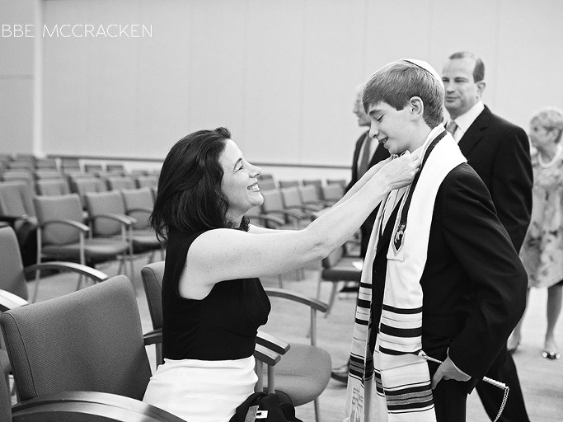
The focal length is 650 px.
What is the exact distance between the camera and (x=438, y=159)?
1.51m

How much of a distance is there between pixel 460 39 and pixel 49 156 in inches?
341

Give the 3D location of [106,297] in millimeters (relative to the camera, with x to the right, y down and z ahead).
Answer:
(-496, 244, 1846)

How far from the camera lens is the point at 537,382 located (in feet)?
11.6

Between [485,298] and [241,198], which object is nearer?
[485,298]

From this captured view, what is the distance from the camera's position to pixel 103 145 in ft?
43.3

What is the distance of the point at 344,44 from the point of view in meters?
11.0

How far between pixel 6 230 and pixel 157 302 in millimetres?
1106

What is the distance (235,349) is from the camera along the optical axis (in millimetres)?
1641

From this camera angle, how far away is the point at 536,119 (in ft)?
13.4

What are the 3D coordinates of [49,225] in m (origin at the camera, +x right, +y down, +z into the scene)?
(-1.75, 0.11, 4.91)

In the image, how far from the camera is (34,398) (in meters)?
1.50

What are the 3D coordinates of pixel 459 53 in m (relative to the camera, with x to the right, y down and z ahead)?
(0.74, -0.65, 2.71)

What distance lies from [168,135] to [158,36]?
190 cm

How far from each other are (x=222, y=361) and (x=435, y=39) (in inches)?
379

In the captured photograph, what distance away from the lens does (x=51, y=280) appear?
18.4ft

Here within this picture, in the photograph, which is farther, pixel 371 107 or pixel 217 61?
pixel 217 61

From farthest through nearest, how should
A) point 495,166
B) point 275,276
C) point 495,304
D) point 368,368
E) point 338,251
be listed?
1. point 275,276
2. point 338,251
3. point 495,166
4. point 368,368
5. point 495,304

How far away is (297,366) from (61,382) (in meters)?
1.05

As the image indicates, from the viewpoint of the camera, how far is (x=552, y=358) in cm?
400

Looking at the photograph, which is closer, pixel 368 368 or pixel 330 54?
pixel 368 368

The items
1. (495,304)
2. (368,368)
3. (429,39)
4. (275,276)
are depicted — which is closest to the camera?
(495,304)

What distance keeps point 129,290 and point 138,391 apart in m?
0.29
